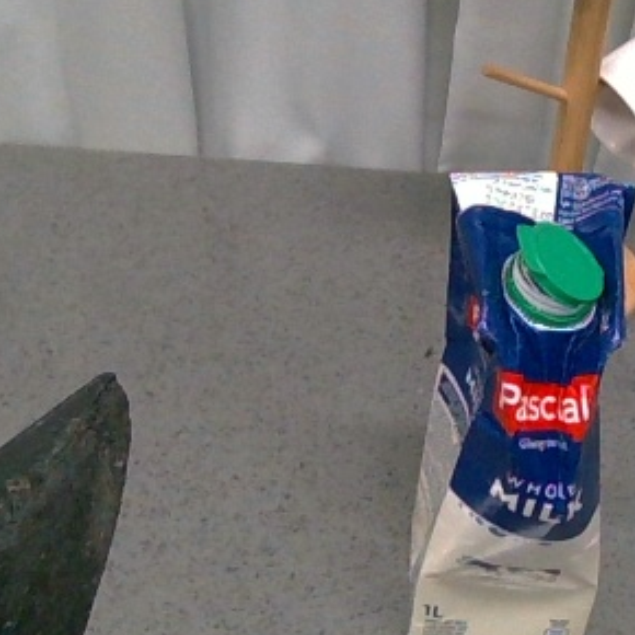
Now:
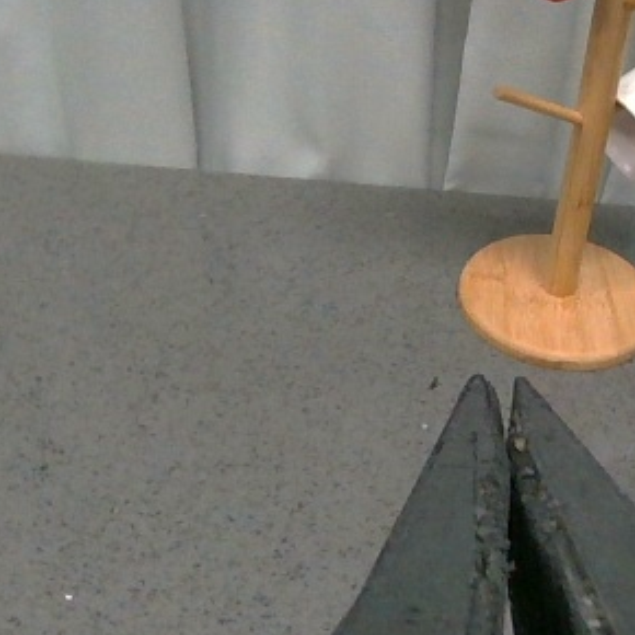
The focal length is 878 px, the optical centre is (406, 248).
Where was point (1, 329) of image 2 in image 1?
[12, 306]
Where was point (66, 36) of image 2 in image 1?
[70, 27]
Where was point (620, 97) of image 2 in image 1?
[604, 75]
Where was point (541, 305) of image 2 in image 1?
hidden
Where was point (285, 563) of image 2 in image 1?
[288, 517]
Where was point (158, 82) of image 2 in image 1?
[160, 71]
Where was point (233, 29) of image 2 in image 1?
[231, 19]
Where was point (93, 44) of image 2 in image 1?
[96, 35]
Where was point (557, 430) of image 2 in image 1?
on the gripper
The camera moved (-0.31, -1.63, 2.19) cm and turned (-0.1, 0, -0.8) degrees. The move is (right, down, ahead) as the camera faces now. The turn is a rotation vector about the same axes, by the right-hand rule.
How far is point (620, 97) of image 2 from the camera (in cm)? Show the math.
Same point in image 1: (604, 75)
Lens distortion: small
Without the rotation = (604, 75) rotated by (0.1, 0, 0.8) degrees = (606, 76)
Parallax in y = 76 - 97 = -21 px
Pixels from centre = 76 - 248 = -172 px
Depth = (focal length * move down - pixels from centre * move ahead) / parallax = (878 * (-1.63) - (-172) * 2.19) / (-21) = (-1431.14 - (-376.68)) / (-21) = -1054.46 / (-21) = 50.2 cm
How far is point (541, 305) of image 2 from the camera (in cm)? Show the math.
Same point in image 1: hidden, so can't triangulate
Estimated depth ~ 56.0 cm
